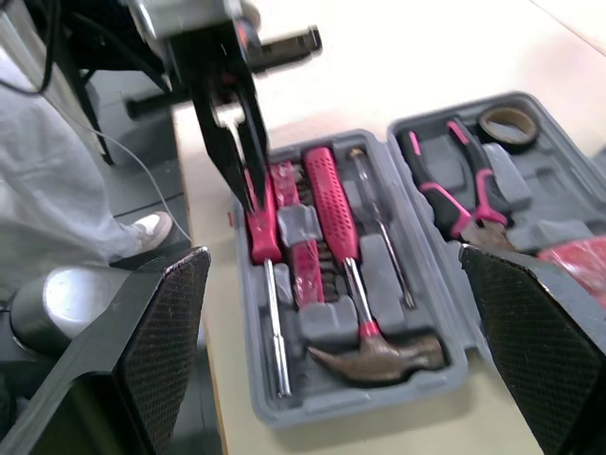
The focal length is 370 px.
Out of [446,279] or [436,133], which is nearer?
[446,279]

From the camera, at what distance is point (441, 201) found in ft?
0.814

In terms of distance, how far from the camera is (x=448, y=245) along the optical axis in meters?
0.233

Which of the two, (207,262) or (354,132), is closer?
(207,262)

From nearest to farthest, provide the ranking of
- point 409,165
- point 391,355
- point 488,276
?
point 488,276, point 391,355, point 409,165

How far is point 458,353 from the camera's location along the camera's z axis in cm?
19.7

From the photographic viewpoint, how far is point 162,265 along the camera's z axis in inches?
3.06

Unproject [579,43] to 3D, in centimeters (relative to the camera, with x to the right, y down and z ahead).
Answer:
(26.4, -17.7, 35.5)

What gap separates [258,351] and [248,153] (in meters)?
0.118

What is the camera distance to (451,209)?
0.798 ft

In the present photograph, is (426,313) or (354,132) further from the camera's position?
(354,132)

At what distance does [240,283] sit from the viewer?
0.245m

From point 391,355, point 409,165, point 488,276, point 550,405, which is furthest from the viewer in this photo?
point 409,165

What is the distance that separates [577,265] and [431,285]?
3.13 inches

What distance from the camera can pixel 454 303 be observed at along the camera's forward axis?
8.33 inches

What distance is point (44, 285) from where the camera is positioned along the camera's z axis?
0.343 meters

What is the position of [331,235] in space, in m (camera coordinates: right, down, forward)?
(0.018, 0.006, 0.254)

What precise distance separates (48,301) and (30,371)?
6.1 cm

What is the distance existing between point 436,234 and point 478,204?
0.037 meters

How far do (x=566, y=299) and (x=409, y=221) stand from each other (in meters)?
0.179

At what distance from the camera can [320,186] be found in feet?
0.909

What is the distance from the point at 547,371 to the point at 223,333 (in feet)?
0.692

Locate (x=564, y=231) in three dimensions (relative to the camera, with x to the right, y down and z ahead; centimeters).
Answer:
(15.8, 0.3, 22.5)
